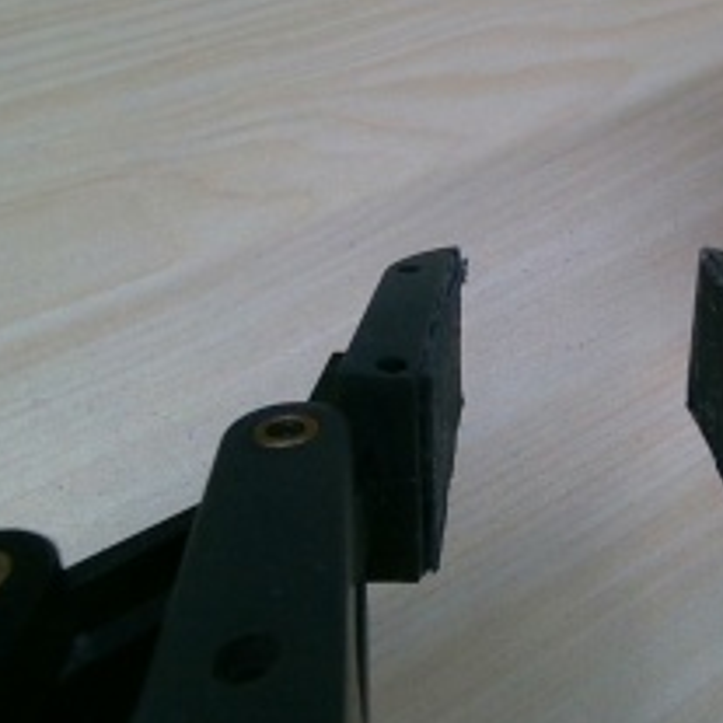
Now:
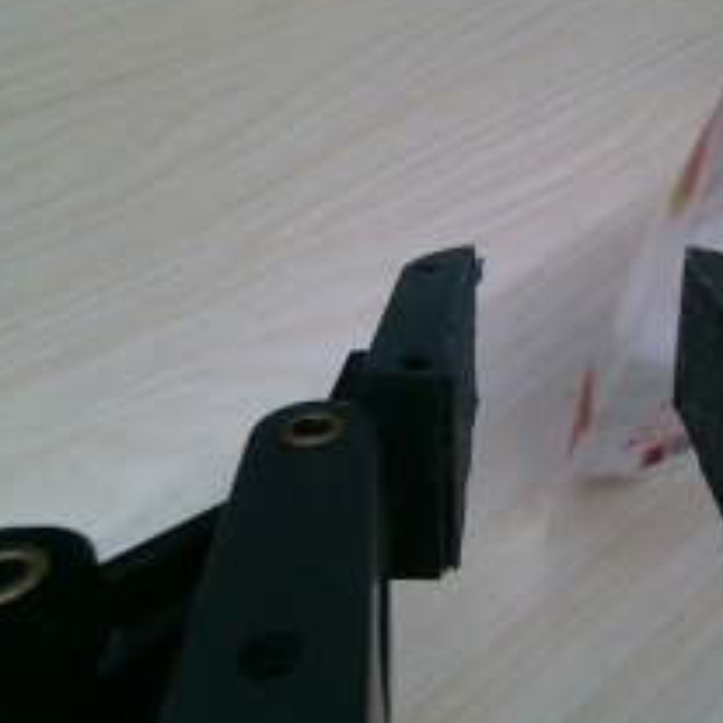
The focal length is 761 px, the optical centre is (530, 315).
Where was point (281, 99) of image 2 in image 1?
out of view
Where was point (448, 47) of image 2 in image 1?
out of view
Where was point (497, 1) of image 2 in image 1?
out of view
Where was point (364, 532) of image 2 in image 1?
on the gripper
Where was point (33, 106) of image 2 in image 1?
out of view
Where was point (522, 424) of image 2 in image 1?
out of view
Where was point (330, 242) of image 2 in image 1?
out of view
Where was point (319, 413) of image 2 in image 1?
on the gripper
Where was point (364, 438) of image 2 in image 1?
on the gripper
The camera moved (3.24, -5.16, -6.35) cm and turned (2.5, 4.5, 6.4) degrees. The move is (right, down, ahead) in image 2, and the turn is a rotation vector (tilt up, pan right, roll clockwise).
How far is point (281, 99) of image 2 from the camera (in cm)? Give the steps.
Match in image 1: out of view, so can't triangulate
Estimated depth: about 31.8 cm
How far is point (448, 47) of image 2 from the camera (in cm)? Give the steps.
Match in image 1: out of view, so can't triangulate
Estimated depth: about 35.1 cm
